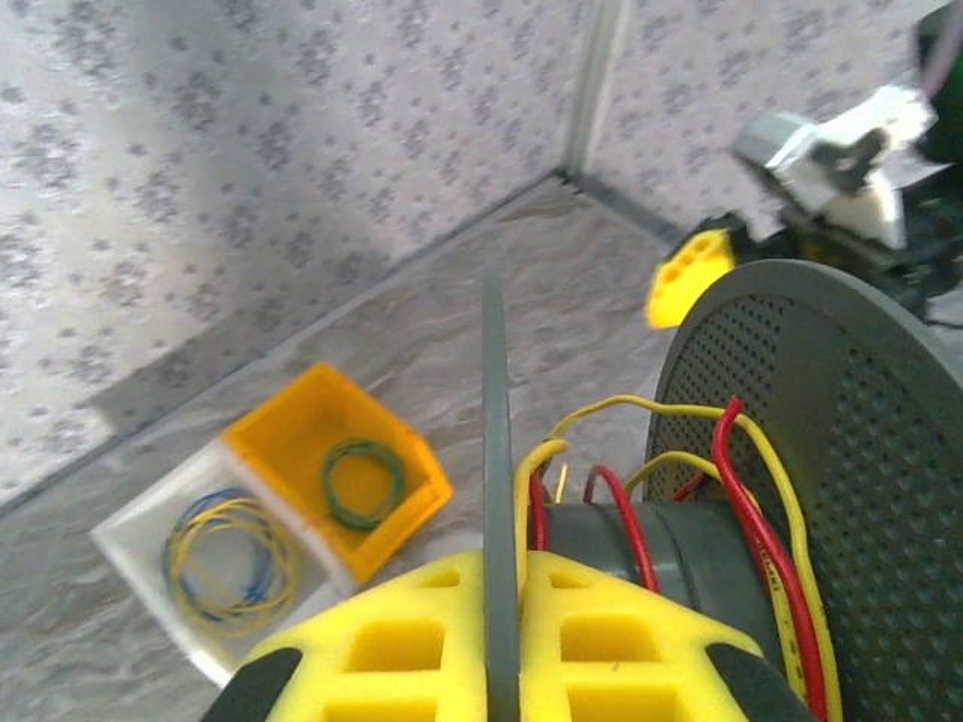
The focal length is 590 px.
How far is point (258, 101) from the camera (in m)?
0.512
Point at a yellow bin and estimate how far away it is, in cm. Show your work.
Pixel: (286, 436)
Edges: (279, 393), (411, 532)
Size in pixels = √((411 − 279)² + (532 − 393)²) = 192 px
True size ≈ 18.2 cm
Distance from the camera = focal length × true size / size in pixels = 590 × 18.2 / 192 = 55.9 cm
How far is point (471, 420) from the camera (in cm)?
65.3
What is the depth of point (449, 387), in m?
0.677
